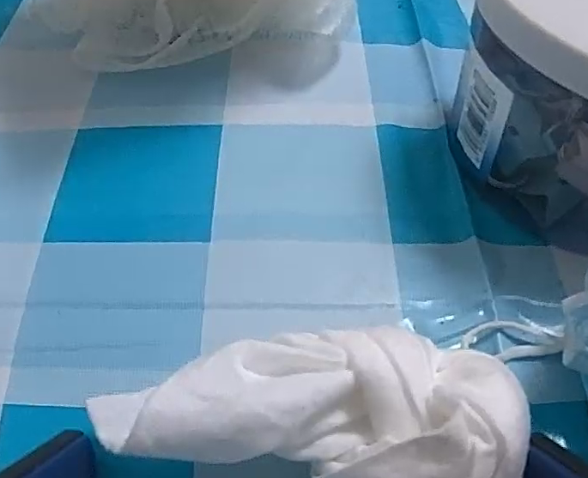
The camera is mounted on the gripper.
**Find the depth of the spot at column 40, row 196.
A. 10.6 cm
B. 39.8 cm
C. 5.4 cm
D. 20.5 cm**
D. 20.5 cm

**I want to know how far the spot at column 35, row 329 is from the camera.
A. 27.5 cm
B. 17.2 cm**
B. 17.2 cm

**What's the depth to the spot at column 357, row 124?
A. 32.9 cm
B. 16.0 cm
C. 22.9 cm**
C. 22.9 cm

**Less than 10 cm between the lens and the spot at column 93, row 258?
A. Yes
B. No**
B. No

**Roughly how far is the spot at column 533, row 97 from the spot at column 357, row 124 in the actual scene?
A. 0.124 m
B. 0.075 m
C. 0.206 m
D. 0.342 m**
B. 0.075 m

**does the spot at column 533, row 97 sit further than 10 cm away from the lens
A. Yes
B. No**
A. Yes

